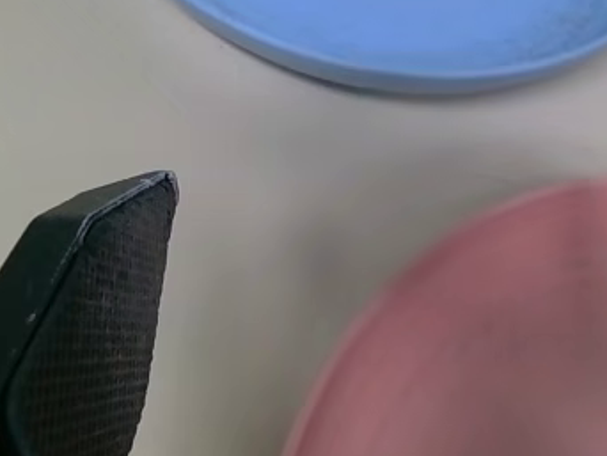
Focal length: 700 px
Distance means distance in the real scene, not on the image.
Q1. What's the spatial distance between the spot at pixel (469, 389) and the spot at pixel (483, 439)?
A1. 1.0cm

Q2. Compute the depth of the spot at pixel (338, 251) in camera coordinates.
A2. 17.7cm

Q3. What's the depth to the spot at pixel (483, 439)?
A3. 14.6cm

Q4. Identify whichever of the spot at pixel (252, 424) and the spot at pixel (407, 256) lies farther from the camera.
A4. The spot at pixel (407, 256)

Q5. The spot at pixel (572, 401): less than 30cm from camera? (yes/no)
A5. Yes

